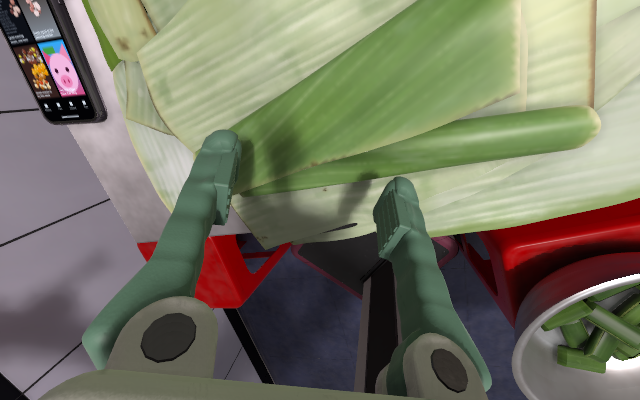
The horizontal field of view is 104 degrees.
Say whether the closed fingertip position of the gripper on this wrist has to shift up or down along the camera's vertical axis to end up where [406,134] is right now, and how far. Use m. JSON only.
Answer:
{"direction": "up", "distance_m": 0.028}

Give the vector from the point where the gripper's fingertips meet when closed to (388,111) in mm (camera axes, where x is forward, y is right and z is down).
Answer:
(14, 44, -41)

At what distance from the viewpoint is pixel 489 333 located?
3.725ft

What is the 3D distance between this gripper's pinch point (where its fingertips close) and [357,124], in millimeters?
51

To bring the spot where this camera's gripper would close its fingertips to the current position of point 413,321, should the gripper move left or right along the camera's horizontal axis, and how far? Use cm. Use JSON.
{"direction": "right", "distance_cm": 3.4}

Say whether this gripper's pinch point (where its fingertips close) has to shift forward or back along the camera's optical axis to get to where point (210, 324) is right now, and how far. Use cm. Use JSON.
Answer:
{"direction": "back", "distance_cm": 8.2}

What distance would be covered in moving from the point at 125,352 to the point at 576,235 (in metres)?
0.643

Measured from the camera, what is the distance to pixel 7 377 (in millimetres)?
632

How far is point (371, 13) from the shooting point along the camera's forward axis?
0.161 metres

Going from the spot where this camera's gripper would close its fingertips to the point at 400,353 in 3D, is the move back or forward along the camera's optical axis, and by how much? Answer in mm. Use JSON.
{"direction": "back", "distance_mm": 64}

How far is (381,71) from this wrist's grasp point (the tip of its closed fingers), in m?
0.071

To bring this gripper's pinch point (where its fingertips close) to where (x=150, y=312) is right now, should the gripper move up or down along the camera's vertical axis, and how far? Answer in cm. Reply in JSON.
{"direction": "down", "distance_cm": 3.4}

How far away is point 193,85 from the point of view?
0.634ft

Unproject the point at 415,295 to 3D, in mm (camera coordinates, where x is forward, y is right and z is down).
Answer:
(86, 33, 33)

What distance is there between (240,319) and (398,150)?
5.215ft

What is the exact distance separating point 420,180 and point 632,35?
0.136 metres

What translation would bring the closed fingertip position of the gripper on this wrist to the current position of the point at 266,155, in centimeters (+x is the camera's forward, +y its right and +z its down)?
(4.8, -3.6, -2.1)

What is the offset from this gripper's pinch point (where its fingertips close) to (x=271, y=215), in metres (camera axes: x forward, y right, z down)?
(0.112, -0.044, 0.026)

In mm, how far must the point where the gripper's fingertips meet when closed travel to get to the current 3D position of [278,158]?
55

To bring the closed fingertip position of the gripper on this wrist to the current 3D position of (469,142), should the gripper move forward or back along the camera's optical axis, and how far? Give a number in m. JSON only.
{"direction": "forward", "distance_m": 0.026}
